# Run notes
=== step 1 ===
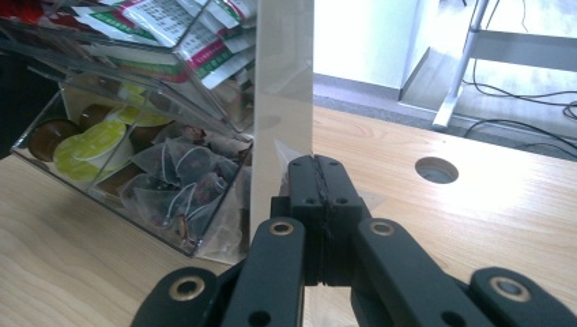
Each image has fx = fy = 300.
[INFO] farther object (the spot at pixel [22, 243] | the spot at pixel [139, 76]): The spot at pixel [22, 243]
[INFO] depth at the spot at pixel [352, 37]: 165 centimetres
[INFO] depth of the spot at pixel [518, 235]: 28 centimetres
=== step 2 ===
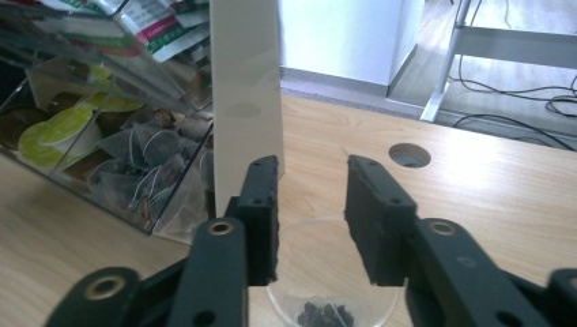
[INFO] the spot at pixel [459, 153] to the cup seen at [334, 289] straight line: 25 centimetres
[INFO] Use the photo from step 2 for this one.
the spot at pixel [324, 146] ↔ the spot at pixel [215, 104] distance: 21 centimetres
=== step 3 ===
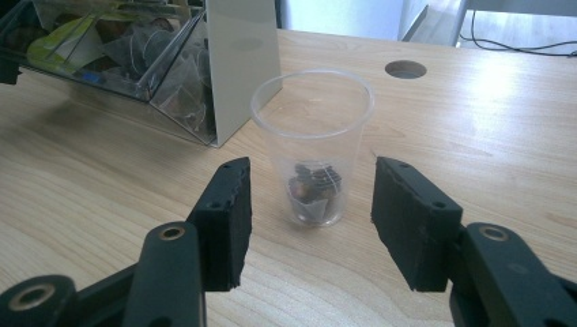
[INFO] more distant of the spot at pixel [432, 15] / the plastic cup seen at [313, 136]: The spot at pixel [432, 15]
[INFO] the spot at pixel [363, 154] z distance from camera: 26 centimetres
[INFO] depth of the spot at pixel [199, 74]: 25 centimetres
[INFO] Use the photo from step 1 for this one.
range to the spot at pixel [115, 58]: 18 centimetres
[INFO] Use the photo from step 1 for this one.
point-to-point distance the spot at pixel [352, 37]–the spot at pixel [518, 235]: 158 centimetres
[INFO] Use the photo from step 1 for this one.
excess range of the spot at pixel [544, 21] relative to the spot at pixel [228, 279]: 212 centimetres
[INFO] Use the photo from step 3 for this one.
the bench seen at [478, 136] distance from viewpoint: 27 centimetres
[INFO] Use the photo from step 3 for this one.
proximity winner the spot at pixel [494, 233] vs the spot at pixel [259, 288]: The spot at pixel [494, 233]
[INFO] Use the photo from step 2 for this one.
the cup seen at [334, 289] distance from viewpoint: 23 centimetres
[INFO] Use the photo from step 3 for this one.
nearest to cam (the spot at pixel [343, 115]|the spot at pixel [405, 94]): The spot at pixel [343, 115]
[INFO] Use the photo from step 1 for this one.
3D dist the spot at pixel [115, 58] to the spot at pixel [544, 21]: 302 centimetres
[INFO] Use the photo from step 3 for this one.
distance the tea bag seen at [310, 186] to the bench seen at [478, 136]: 19 centimetres
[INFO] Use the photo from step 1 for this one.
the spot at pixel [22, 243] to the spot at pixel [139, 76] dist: 26 centimetres
